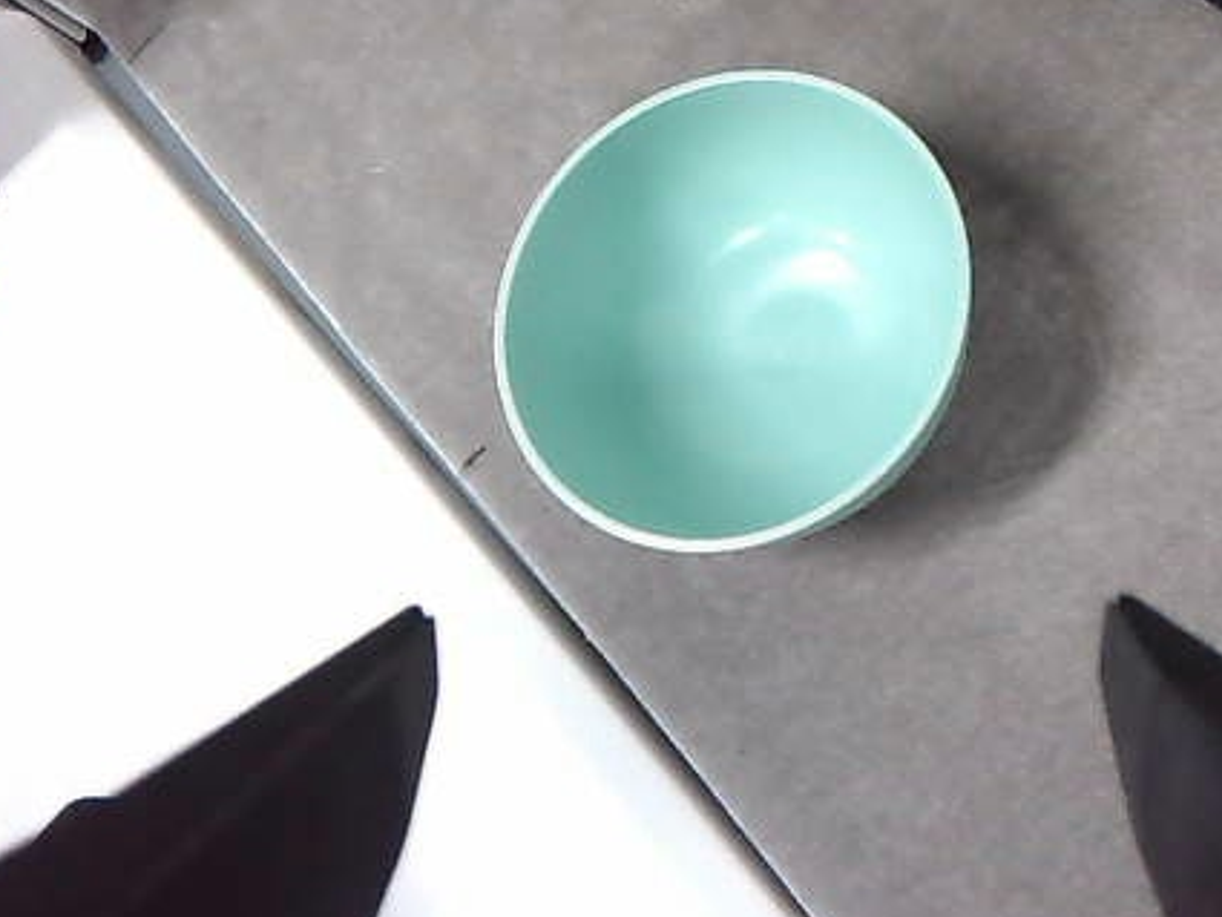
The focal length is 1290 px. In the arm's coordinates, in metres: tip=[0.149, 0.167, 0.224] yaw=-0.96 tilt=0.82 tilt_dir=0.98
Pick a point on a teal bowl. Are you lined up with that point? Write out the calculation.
Teal bowl: at (731, 309)
Spot straight below the gripper: (1079, 770)
Offset right in the image: about -0.083 m
Offset up in the image: about 0.122 m
Image right, in the arm's axes = (cos(yaw), sin(yaw)) = (cos(-0.96), sin(-0.96)) = (0.574, -0.819)
Image up, in the arm's axes = (-sin(yaw), cos(yaw)) = (0.819, 0.574)
Move = offset right * image right + offset up * image up = -0.083 * (0.574, -0.819) + 0.122 * (0.819, 0.574) = (0.052, 0.138) m
New position = tip + move = (0.149, 0.167) + (0.052, 0.138) = (0.201, 0.305) m
Distance to move = sqrt(0.052^2 + 0.138^2) = 0.147 m
Lined up (within 0.02 m)? 0.147 >= 0.02, so no
